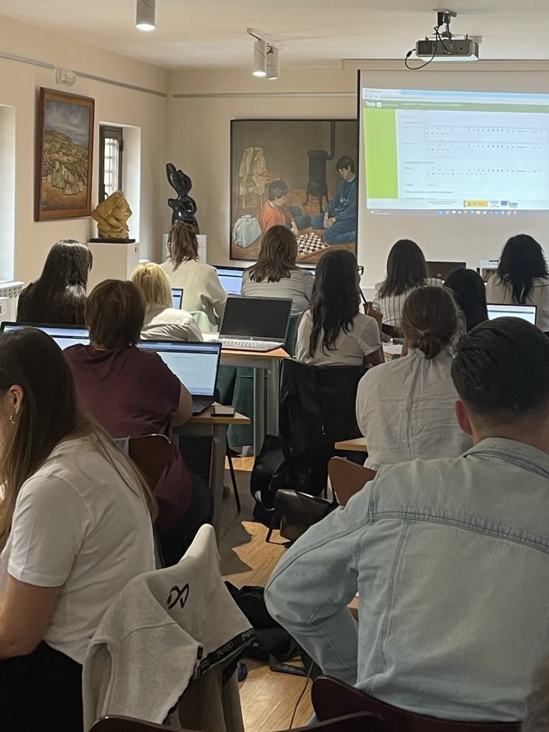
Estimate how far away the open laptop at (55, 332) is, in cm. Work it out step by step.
Endpoints: (0, 330), (89, 337)
Physical size: about 38.9 cm
Size in pixels = sqrt((89 - 0)^2 + (337 - 330)^2) = 89 px
Focal length: about 1160 px
Distance = focal length * physical size / size in pixels = 1160 * 38.9 / 89 = 507.0 cm
